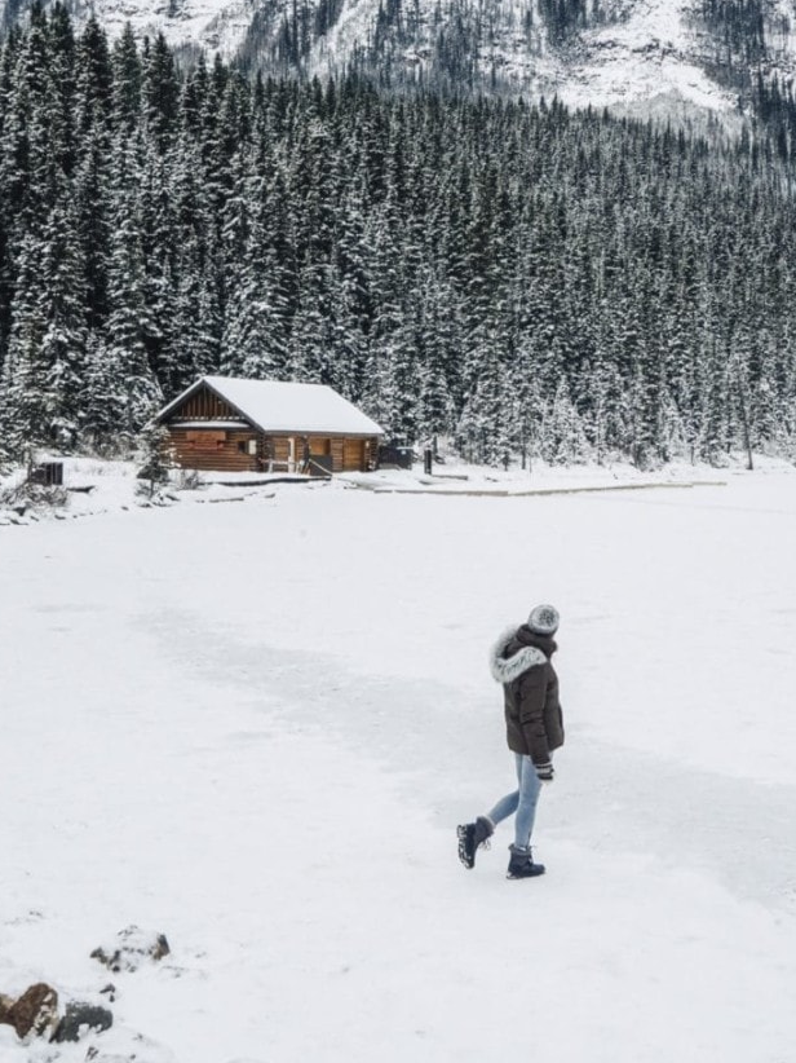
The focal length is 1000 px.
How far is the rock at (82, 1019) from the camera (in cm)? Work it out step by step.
Edge pixels: (54, 1028), (113, 1022)
Actual size ≈ 27.7 cm
Apparent size = √((113 − 54)² + (1028 − 1022)²) = 59 px
Distance from the camera = focal length × actual size / apparent size = 1000 × 27.7 / 59 = 469.5 cm
